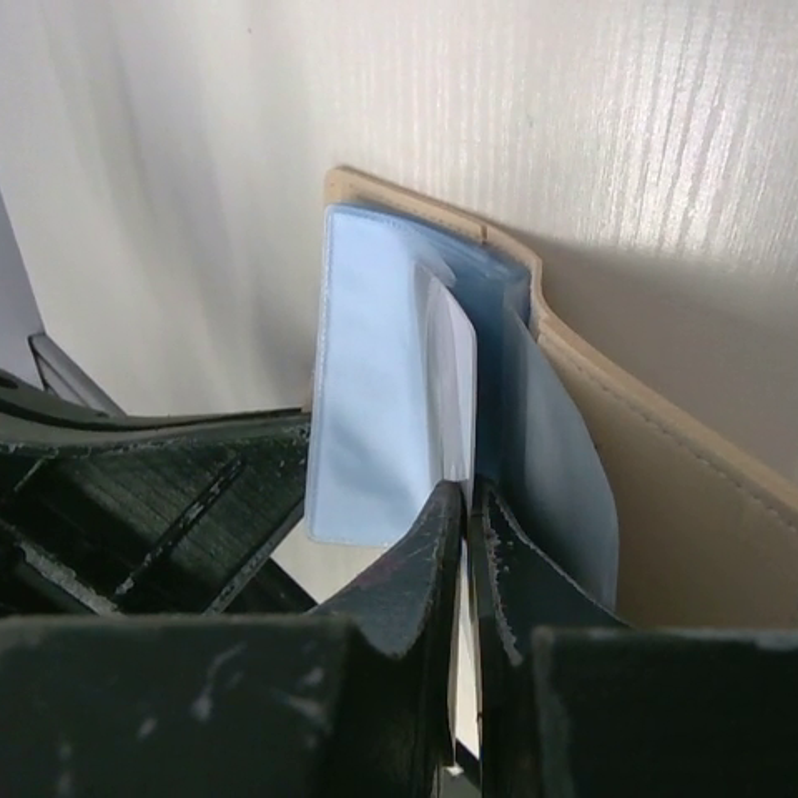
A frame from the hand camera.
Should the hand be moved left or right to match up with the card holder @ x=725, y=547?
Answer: Right.
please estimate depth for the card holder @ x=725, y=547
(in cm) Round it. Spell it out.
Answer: Twelve centimetres.
